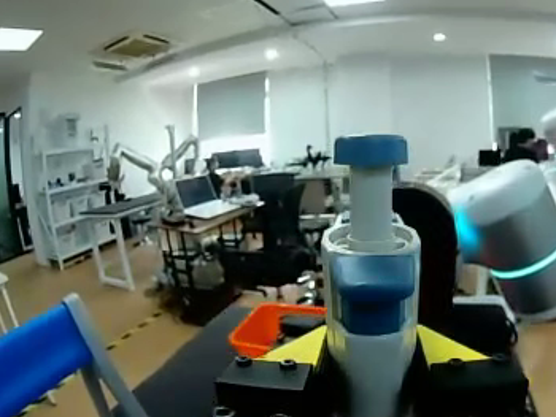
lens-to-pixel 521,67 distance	3.82 m
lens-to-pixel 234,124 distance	5.97 m
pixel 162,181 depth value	2.81 m
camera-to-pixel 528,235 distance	0.24 m
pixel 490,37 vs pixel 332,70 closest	pixel 490,37
